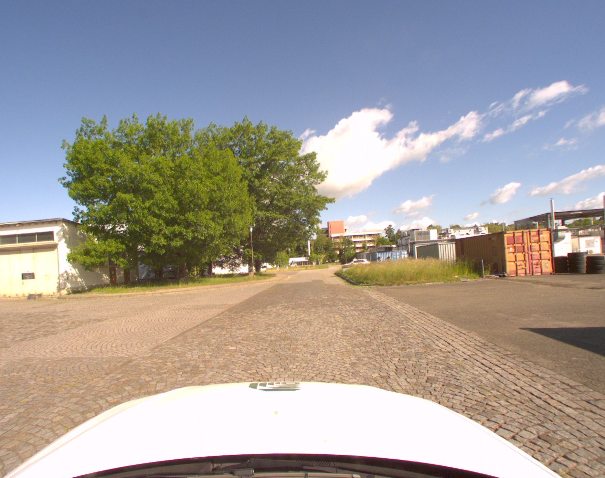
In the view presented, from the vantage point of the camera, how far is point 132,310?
12.0 m

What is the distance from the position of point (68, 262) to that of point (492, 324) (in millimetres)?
23679

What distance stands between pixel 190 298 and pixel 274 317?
28.6 ft

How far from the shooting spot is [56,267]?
21495mm

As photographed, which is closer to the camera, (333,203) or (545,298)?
(545,298)

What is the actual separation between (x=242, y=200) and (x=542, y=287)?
68.6 feet

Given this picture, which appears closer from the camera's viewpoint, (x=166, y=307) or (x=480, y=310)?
(x=480, y=310)

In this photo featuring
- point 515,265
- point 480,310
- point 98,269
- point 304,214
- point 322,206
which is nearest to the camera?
point 480,310

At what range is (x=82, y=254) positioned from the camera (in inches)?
784

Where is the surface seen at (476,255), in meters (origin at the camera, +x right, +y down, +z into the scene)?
(11.39, 1.16, 22.13)

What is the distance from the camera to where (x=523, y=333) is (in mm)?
6177

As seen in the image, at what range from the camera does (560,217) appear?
62.1m

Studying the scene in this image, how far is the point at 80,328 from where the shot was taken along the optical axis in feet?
26.7

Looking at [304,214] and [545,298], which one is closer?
[545,298]

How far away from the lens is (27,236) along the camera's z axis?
21738 millimetres

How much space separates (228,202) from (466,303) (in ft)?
56.4

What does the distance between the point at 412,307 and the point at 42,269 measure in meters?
25.7

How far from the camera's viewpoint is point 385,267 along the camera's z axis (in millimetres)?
21422

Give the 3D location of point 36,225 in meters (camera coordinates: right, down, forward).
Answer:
(-19.93, -1.05, 21.54)

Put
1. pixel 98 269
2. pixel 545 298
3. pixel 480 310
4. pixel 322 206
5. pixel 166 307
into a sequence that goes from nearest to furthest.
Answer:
pixel 480 310 < pixel 545 298 < pixel 166 307 < pixel 98 269 < pixel 322 206

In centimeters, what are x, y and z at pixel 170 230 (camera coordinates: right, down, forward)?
(-916, -61, 2073)

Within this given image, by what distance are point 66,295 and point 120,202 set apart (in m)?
7.92

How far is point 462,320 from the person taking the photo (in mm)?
7505
